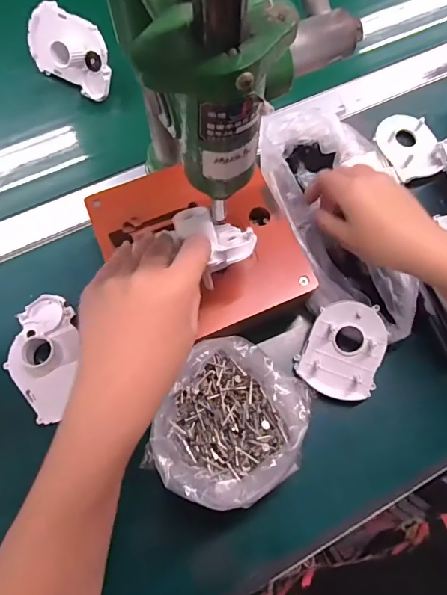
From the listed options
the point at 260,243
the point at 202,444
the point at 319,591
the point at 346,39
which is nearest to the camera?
the point at 346,39

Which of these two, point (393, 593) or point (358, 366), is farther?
point (358, 366)

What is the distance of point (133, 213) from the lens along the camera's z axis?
378 mm

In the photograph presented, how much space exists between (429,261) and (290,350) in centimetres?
14.7

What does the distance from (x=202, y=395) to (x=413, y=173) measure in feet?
1.06

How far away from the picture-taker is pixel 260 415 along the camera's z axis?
323 millimetres

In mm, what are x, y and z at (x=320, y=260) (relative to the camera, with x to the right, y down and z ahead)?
(89, -35, 396)

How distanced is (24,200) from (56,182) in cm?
3.6

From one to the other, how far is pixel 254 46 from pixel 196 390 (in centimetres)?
23.4

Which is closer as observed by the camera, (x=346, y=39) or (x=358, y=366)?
(x=346, y=39)

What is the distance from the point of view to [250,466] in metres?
0.31

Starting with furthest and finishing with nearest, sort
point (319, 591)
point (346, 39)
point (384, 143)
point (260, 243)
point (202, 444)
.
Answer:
point (384, 143) > point (260, 243) > point (202, 444) > point (319, 591) > point (346, 39)

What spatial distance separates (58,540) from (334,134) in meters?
0.40

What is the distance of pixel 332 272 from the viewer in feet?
1.30

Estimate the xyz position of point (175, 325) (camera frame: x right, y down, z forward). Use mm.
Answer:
(-28, 16, 266)

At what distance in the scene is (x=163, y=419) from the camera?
322 millimetres

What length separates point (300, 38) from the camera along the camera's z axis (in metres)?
0.23

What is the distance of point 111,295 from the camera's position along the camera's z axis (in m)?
0.26

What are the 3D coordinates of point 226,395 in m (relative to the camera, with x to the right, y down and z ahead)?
(0.003, 0.071, 0.335)

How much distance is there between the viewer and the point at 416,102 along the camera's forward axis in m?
0.48

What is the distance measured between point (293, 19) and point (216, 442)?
263 mm

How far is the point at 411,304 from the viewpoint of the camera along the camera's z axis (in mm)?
394

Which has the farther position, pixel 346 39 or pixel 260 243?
pixel 260 243
